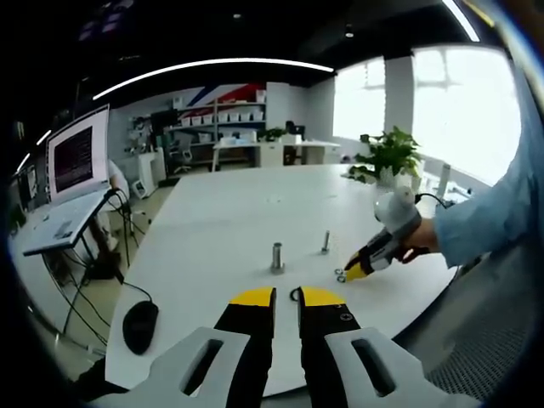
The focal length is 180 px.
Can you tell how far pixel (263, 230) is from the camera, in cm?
51.0
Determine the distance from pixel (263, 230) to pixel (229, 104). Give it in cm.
520.9
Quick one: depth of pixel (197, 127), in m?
4.420
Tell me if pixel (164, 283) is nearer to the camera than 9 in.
no
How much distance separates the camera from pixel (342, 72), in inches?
132.5
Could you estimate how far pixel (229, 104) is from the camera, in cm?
445.1
